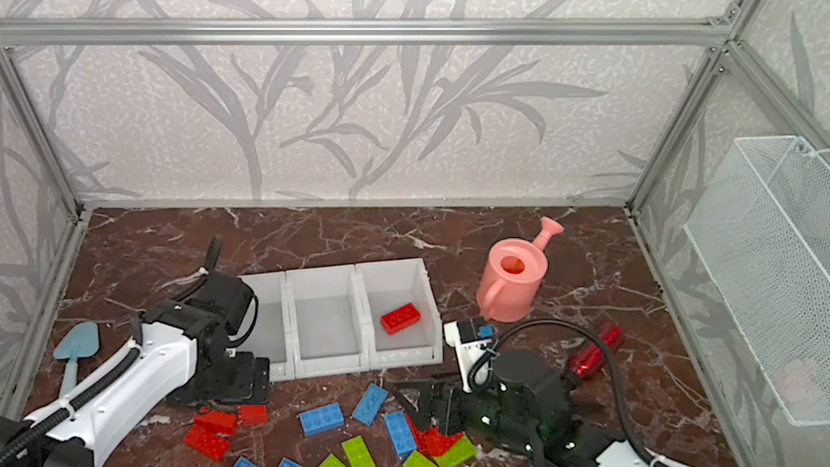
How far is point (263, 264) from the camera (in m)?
1.136
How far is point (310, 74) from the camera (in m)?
1.046
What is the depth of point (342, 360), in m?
0.958
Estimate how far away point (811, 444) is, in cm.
83.5
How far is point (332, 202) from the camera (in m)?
1.250
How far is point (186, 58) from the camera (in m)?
1.019
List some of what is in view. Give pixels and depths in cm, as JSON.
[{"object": "pink toy watering can", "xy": [509, 284], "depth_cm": 97.2}]
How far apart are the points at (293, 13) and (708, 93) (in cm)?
72.8
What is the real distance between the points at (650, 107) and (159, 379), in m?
1.015
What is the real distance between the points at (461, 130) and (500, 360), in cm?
59.1
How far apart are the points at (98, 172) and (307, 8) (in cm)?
55.4
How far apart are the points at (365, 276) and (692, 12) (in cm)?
67.8
